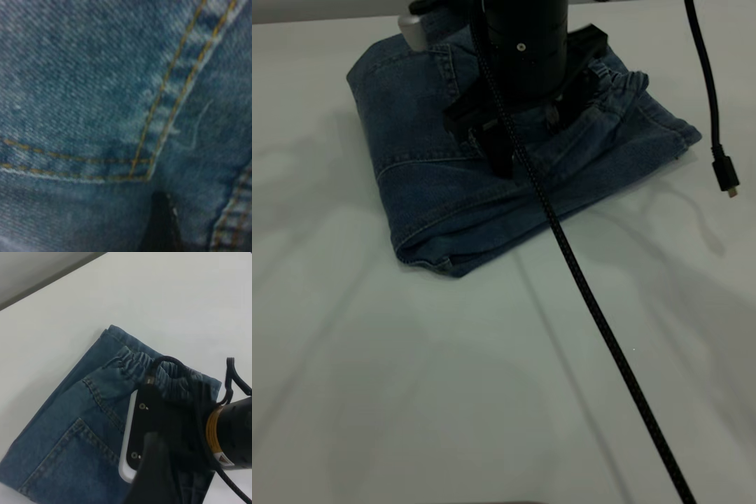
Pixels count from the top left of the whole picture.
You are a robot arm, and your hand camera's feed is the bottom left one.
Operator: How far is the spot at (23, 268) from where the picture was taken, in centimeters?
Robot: 49.2 cm
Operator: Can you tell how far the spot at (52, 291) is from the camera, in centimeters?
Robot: 47.5 cm
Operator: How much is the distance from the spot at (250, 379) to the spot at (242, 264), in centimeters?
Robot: 24.6 cm
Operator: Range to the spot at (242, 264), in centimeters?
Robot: 60.9 cm
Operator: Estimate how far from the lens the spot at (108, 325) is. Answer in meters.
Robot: 0.471 m
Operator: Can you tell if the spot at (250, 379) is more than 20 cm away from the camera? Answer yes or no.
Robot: yes
